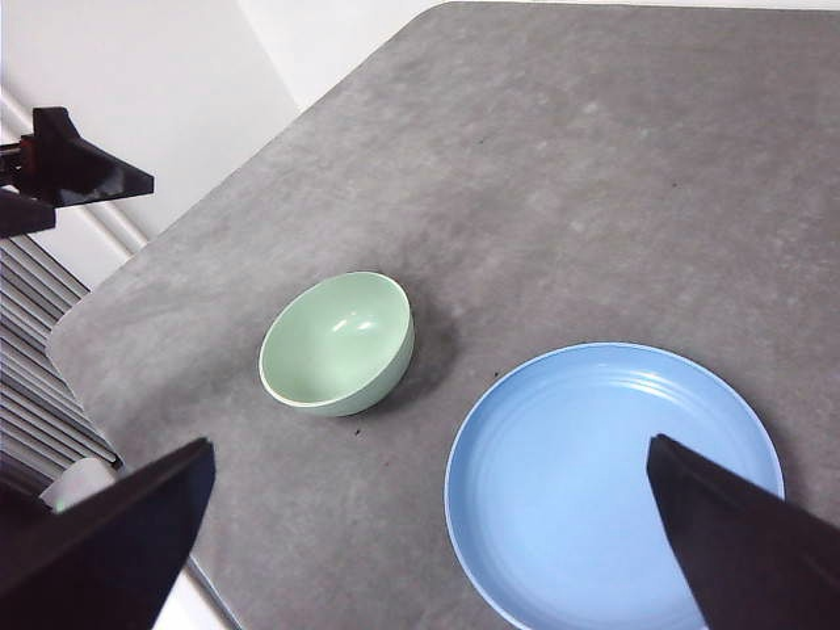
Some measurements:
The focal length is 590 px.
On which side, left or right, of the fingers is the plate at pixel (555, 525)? right
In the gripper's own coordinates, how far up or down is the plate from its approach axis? 0.191 m down
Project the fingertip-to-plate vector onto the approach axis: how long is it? 0.198 m
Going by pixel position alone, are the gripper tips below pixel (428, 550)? no
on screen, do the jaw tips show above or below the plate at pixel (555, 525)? above
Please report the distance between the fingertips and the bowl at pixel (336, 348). 0.441 m
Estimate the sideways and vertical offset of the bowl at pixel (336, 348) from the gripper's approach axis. 0.088 m left / 0.160 m down
